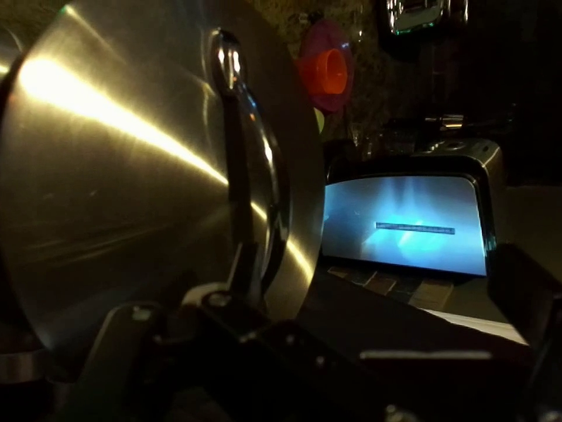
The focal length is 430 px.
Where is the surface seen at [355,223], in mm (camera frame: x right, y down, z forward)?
(144, 24, 826)

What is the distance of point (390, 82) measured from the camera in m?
1.214

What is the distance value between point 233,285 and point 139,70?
8.0cm

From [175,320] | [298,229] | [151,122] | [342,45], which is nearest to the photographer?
[175,320]

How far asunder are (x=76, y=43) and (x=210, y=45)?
0.187 feet

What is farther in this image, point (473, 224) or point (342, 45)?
point (342, 45)

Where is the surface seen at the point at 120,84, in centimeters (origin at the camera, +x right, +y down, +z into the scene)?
(-5.2, -4.1, 14.2)

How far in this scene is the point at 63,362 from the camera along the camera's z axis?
5.25 inches

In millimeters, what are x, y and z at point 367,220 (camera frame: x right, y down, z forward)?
(164, 18, 808)

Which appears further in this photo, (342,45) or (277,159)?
(342,45)

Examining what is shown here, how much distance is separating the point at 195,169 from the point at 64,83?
0.179ft

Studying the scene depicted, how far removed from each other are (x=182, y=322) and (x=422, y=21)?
115.0 centimetres

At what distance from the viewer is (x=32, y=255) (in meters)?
0.124

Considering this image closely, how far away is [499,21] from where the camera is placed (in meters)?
1.365

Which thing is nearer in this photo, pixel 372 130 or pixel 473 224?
pixel 473 224

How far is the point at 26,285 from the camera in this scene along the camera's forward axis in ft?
0.404

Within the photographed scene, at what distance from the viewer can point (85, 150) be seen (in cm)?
13.4

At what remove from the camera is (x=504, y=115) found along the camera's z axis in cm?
138.9

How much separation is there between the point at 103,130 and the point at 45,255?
0.042 meters

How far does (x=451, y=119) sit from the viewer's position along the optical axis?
1368 millimetres

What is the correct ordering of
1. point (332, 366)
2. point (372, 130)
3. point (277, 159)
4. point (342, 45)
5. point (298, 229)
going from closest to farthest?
point (332, 366), point (277, 159), point (298, 229), point (342, 45), point (372, 130)

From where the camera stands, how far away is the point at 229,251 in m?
0.183

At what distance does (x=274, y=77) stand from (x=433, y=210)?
0.578 meters
